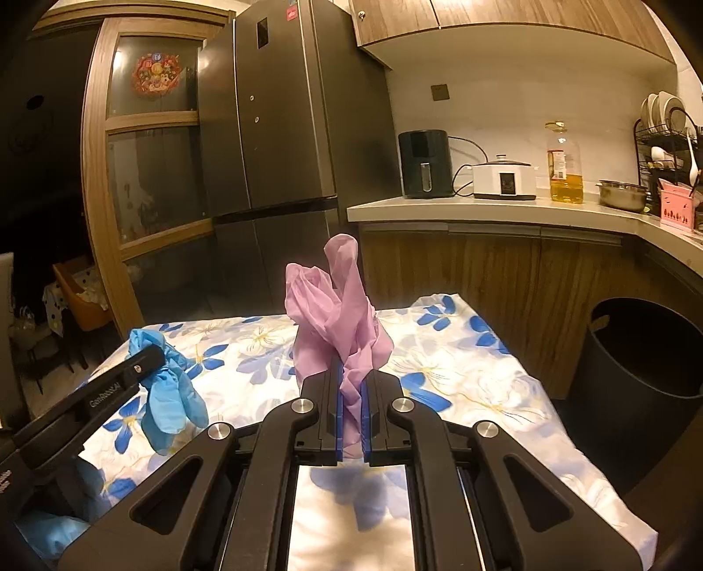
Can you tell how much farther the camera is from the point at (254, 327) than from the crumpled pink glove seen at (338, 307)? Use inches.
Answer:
14.2 inches.
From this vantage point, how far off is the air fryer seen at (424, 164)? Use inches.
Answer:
39.2 inches.
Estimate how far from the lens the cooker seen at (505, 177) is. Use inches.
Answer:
32.1 inches.
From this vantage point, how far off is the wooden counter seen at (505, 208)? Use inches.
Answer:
26.2 inches.
